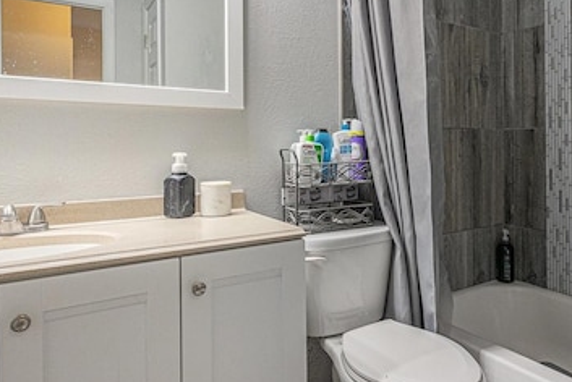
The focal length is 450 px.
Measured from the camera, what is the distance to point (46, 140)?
1.42m

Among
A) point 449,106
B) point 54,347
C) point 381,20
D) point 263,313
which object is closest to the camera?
point 54,347

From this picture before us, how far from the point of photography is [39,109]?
4.63 ft

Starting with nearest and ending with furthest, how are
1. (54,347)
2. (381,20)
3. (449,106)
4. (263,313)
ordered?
(54,347) < (263,313) < (381,20) < (449,106)

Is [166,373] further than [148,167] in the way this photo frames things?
No

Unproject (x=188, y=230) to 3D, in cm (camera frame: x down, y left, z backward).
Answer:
(10, 25, -132)

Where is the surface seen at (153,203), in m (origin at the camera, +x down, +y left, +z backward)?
(0.03, 0.39, -1.54)

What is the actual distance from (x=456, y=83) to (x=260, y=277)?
4.63 ft

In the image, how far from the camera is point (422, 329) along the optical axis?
4.99ft

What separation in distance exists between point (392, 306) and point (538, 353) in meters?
0.93

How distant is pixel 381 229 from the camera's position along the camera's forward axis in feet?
5.25

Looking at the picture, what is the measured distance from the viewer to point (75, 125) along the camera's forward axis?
57.1 inches

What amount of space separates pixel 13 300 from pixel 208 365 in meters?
0.43

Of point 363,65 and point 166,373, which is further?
point 363,65

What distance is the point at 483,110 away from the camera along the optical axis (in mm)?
2100

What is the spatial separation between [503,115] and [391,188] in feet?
3.30

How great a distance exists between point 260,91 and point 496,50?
4.30 ft

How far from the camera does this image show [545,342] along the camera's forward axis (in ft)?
6.49

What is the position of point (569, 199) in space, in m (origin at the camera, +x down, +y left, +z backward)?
(0.05, -1.33, -1.91)

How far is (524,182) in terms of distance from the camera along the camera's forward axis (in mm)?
2123

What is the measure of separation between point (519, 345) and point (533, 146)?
98cm

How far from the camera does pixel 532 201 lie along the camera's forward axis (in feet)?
6.85

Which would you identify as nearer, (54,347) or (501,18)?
(54,347)
